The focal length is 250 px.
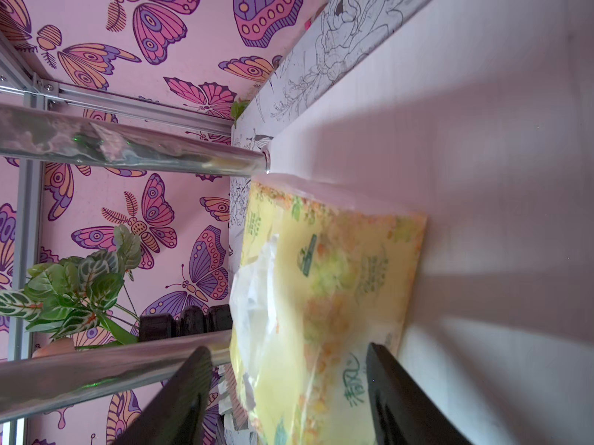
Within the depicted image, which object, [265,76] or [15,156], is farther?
[265,76]

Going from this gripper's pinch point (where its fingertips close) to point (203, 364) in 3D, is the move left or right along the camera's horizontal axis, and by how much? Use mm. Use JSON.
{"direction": "left", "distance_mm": 30}

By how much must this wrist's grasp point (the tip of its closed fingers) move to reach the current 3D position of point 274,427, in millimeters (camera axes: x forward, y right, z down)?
(15, -7, 35)

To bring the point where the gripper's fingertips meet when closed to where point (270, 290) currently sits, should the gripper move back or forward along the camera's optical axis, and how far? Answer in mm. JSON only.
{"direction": "forward", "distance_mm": 24}

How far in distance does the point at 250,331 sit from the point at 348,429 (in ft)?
0.197

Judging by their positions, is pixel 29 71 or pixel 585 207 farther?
pixel 29 71

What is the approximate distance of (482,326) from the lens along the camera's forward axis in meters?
0.088

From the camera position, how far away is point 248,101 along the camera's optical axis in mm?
565

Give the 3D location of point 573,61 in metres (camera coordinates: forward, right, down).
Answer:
(0.070, 0.075, -0.041)

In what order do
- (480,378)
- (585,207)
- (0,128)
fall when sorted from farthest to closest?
(0,128), (480,378), (585,207)

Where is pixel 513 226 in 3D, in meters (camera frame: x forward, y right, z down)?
(0.081, 0.068, 0.001)

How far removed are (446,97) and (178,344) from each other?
0.778ft

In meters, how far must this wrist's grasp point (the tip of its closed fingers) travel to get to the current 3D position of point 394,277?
0.050

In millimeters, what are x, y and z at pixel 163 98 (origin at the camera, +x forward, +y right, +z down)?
(569, -314, -270)

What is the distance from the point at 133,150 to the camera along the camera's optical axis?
0.644 feet

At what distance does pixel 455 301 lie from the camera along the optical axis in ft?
0.313

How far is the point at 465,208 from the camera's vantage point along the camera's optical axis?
0.304 ft

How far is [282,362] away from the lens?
0.109 metres

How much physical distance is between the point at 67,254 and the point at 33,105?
28.7 cm

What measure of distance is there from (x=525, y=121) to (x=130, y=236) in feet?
1.987

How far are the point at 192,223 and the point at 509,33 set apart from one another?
2.188 ft

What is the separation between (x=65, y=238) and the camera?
52.2 centimetres

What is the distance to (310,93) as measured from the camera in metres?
0.312

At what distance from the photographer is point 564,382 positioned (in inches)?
2.81

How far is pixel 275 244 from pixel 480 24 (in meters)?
0.109

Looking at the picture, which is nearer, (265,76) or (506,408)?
(506,408)

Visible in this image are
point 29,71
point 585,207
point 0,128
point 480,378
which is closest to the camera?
point 585,207
